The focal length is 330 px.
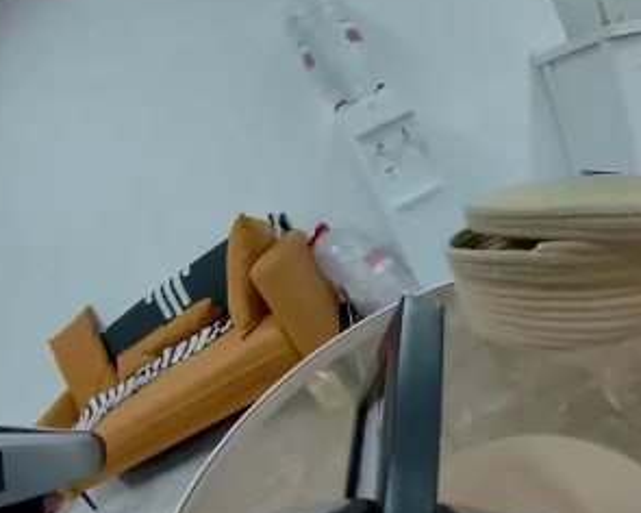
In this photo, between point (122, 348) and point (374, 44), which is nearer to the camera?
point (374, 44)

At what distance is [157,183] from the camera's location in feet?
5.26

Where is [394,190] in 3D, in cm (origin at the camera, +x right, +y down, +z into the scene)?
(27.8, -26.3, 127.5)

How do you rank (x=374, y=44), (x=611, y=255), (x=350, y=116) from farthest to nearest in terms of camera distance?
(x=374, y=44) > (x=350, y=116) > (x=611, y=255)

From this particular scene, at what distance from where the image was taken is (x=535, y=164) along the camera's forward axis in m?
1.47

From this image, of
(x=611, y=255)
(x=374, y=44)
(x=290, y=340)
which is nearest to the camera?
(x=611, y=255)

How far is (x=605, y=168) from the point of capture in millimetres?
1212

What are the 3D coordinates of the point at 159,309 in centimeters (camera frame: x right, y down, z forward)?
(-82.6, 24.1, 165.0)

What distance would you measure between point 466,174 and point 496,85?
458 mm

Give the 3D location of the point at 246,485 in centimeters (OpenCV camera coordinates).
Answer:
(-10.2, 26.8, 33.9)

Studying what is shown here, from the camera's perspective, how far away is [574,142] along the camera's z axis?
1.34m

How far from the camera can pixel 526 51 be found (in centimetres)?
134.0

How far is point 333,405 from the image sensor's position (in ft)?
1.40

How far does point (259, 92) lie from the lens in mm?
1483

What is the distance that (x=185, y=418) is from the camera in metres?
1.08

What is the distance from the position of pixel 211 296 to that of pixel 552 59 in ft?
6.31

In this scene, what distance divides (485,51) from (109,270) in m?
2.14

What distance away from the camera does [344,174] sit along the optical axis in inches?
60.95

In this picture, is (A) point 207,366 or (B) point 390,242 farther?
(B) point 390,242

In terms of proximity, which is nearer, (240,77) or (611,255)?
(611,255)

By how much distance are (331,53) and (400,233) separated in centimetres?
74.3

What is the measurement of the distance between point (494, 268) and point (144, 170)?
1739 mm

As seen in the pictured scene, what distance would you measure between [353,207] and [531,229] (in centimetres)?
140.9
